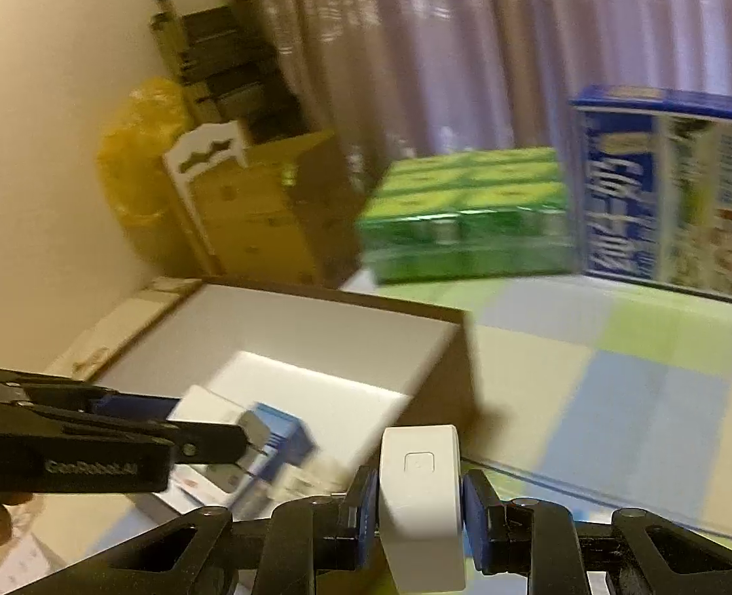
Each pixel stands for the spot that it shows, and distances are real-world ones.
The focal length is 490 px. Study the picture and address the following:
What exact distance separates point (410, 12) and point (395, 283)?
1.229 metres

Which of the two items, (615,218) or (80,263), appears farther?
(80,263)

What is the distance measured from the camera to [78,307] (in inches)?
59.14

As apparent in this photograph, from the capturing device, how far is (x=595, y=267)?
1.811 feet

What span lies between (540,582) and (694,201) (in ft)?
1.667

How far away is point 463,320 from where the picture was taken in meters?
0.370

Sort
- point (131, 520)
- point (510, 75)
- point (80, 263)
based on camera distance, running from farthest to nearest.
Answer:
point (80, 263) > point (510, 75) > point (131, 520)

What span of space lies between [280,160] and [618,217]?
92.5 centimetres

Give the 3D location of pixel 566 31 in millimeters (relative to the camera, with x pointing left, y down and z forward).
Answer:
(-546, -798, 1189)

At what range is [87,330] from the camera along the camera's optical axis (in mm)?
1543

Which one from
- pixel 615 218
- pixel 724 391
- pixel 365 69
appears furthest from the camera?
pixel 365 69

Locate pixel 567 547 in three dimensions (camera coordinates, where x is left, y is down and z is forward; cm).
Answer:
(-3.3, 4.1, 6.8)

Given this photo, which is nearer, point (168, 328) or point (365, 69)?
point (168, 328)

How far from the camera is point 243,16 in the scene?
1.771 meters

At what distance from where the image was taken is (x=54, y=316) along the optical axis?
142.9 cm

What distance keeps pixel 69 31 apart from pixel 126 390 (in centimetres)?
148.6

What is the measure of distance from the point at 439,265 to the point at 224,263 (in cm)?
101.9

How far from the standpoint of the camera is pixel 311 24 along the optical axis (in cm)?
169.0

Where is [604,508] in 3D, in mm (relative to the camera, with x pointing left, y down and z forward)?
(-180, 158, 315)

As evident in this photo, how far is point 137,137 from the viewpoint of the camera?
136.4 centimetres

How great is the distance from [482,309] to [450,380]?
0.224 m

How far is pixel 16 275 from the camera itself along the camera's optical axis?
129.8 cm

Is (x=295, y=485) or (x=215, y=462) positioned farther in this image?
(x=295, y=485)
